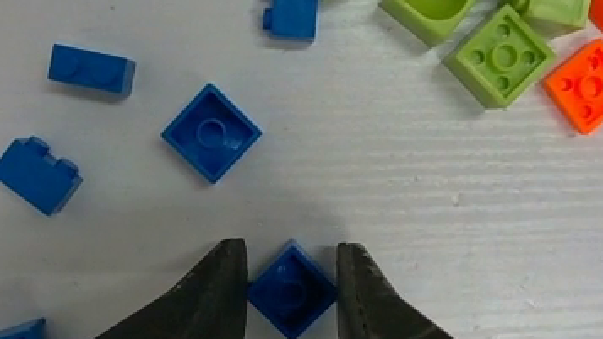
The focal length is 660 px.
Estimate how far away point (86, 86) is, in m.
0.139
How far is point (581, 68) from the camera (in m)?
0.152
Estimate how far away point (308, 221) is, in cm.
15.3
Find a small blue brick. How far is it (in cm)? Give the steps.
Position in the image: (291, 290)
Edge pixels: (266, 267), (318, 318)
Span in pixels = √((318 - 266)² + (318 - 267)²) = 73 px
Real span ≈ 1.7 cm
Distance from the camera = focal length × real span / span in pixels = 660 × 1.7 / 73 = 15.4 cm
